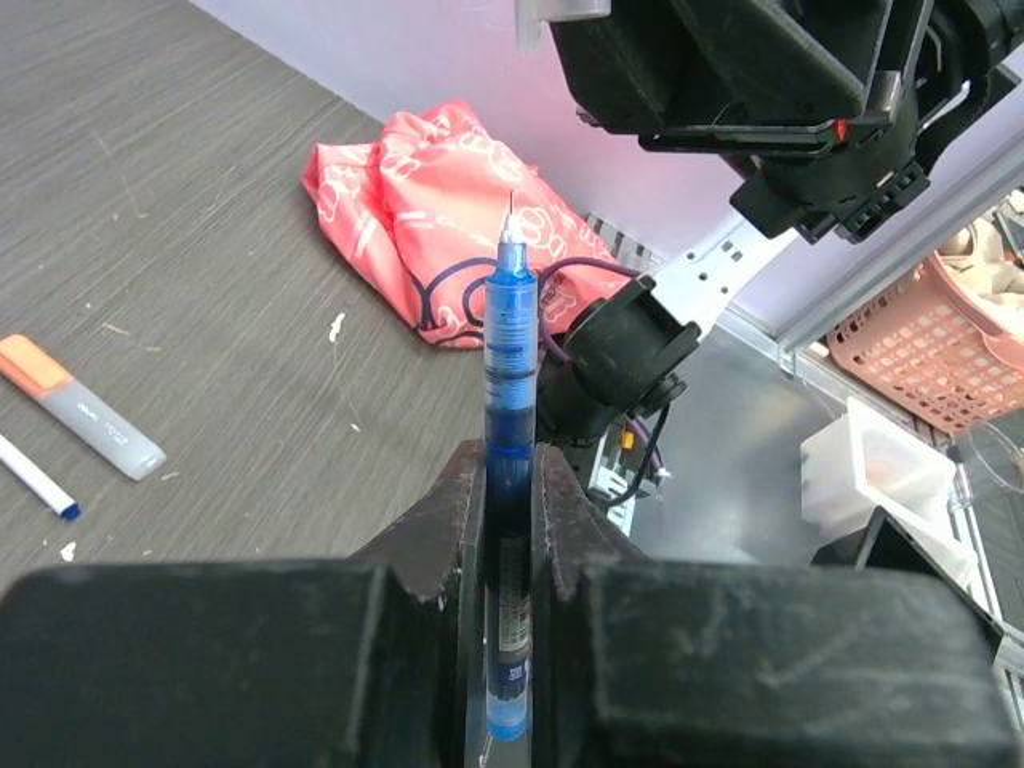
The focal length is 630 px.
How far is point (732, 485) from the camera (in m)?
0.60
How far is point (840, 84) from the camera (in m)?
0.12
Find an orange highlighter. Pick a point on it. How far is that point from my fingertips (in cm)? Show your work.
Where the fingertips would meet: at (503, 458), depth ≈ 14.9 cm
Orange highlighter: at (40, 376), depth ≈ 36.4 cm
Ahead = object depth − fingertip depth = 36.4 − 14.9 = 21.5 cm
Right of the fingertips ≈ -27.5 cm
Down from the fingertips ≈ -2.3 cm
Distance = √(ahead² + right² + down²) = √(21.5² + (-27.5)² + (-2.3)²) = 35.0 cm
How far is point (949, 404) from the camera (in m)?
0.79
